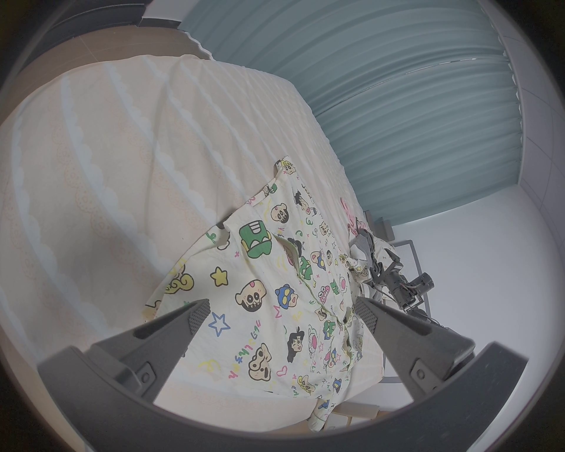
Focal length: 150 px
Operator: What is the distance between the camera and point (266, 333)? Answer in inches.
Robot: 6.9 inches
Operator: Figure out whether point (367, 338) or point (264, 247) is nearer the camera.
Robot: point (264, 247)
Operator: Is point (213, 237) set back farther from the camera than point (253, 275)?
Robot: no
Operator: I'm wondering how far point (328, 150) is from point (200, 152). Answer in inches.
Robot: 37.5 inches
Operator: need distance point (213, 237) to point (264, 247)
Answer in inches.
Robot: 2.5 inches
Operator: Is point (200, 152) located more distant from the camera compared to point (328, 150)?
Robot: no
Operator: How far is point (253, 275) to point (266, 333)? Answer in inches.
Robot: 3.1 inches
